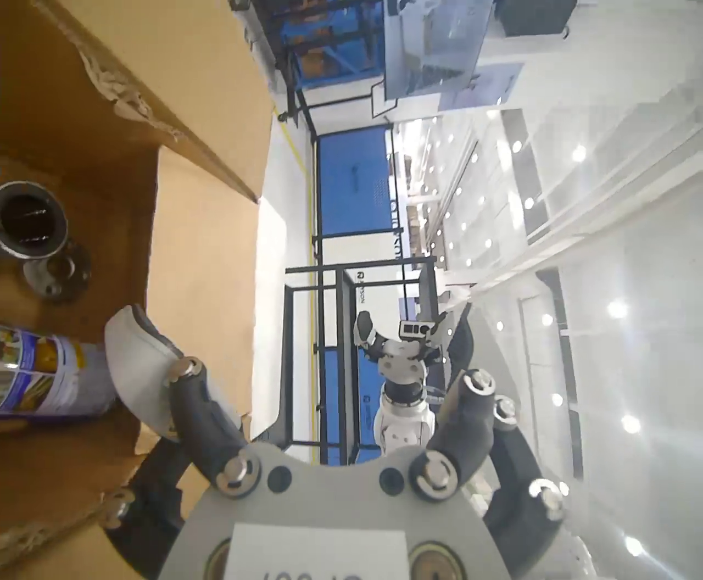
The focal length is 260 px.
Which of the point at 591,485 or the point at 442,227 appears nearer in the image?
the point at 591,485

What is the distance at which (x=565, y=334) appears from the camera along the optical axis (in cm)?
379.8

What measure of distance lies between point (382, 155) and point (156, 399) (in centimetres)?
352.0

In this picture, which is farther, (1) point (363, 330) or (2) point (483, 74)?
(2) point (483, 74)

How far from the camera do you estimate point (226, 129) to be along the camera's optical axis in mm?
221

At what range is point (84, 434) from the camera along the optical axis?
20.7cm

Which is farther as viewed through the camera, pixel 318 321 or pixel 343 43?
pixel 318 321

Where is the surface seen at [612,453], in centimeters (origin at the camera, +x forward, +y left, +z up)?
(292.9, -342.8, -198.5)

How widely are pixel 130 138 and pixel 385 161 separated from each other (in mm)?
3348

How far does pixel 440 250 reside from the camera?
19.840ft

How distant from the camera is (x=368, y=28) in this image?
1.75 meters

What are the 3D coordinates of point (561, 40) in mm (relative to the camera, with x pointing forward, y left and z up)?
(1914, -1867, 2102)

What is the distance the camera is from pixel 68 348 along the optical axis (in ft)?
0.65

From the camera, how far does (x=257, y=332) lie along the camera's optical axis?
623 millimetres

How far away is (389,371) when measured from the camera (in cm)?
40.0

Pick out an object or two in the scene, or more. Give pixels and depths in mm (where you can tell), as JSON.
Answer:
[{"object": "metal cylinder", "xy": [30, 219]}, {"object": "small metal flange", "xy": [57, 272], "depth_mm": 219}, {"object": "can", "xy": [50, 379], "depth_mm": 177}]

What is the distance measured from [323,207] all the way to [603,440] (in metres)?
4.67

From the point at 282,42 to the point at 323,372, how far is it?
3.03 meters
